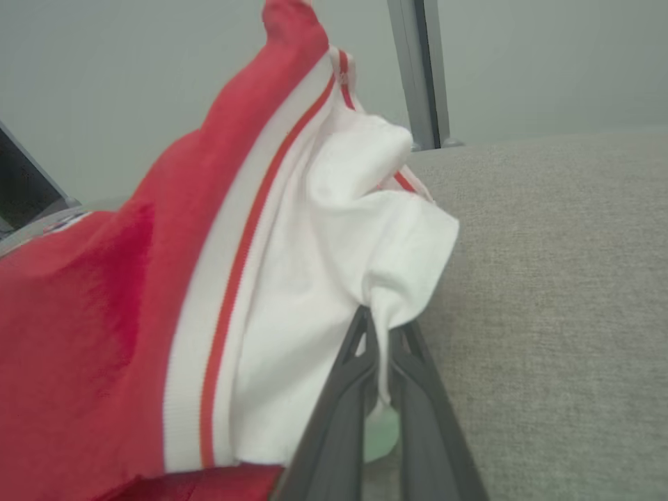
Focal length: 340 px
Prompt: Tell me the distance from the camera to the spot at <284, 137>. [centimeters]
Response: 12.3

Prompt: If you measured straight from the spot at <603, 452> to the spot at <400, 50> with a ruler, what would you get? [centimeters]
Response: 58.5

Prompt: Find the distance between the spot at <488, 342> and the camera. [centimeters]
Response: 12.6

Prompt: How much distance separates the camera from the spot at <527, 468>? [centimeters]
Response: 9.1

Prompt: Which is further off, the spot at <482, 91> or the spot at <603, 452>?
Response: spot at <482, 91>

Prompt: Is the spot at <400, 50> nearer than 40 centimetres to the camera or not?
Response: no

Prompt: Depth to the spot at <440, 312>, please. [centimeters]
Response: 14.5

